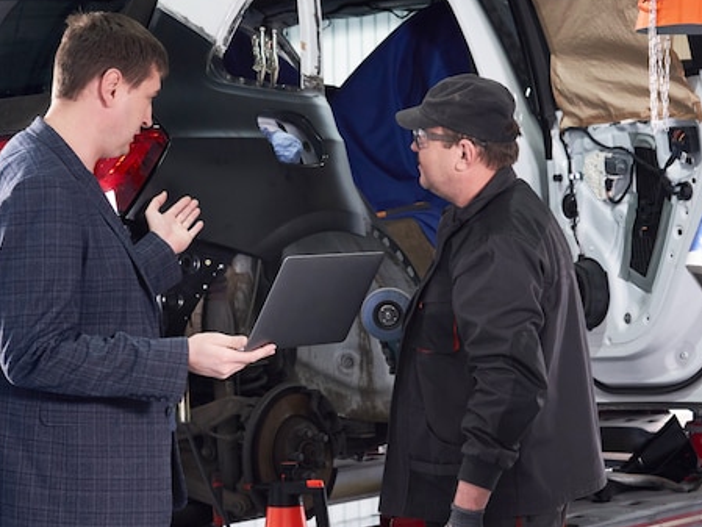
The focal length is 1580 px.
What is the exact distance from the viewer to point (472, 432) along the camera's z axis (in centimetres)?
322

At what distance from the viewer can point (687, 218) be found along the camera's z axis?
5.18 m

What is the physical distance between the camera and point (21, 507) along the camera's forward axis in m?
2.62

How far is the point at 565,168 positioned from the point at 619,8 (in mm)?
550

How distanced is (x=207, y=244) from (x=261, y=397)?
46cm

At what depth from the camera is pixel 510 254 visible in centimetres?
328

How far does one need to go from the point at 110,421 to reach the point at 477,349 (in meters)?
0.90

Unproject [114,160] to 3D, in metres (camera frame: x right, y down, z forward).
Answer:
(-0.59, -0.26, 3.92)

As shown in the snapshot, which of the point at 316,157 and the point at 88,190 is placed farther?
the point at 316,157

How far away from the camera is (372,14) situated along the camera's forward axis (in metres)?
5.80

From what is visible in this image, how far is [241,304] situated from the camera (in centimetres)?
423

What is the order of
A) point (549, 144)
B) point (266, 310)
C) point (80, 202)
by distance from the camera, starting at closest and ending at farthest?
1. point (80, 202)
2. point (266, 310)
3. point (549, 144)

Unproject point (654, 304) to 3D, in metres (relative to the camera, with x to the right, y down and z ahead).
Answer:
(1.00, 0.13, 5.24)

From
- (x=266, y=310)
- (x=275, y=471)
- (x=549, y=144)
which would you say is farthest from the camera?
(x=549, y=144)

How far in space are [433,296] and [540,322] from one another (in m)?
0.30

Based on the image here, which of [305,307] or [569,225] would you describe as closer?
[305,307]

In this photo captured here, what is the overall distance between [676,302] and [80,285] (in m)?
3.01

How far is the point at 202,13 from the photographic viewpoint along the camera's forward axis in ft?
13.9

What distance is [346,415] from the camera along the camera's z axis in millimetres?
4642

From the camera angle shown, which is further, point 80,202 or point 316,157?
point 316,157

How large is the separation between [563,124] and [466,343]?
6.73 ft

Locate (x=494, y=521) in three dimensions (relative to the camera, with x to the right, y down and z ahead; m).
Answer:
(0.30, 0.55, 3.35)

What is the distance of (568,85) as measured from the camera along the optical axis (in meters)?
5.15
